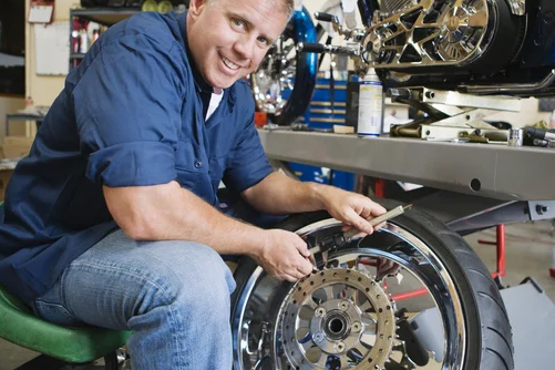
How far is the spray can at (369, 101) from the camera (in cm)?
156.1
